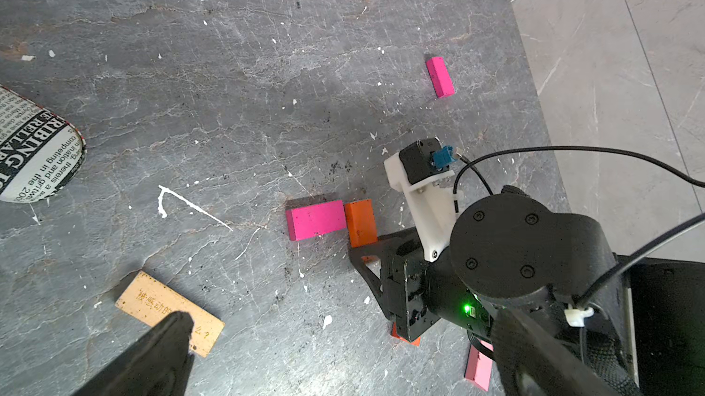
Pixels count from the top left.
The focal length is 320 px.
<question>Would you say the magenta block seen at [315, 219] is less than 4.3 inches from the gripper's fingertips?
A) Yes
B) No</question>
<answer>B</answer>
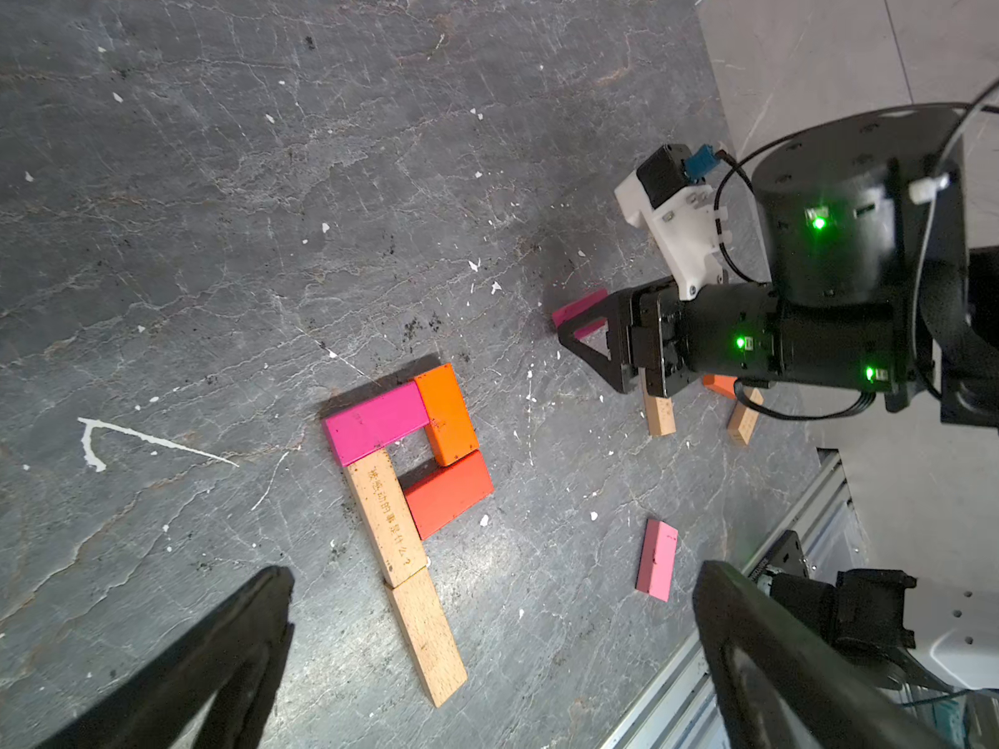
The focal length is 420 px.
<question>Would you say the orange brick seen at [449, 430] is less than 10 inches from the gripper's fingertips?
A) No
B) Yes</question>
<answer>B</answer>
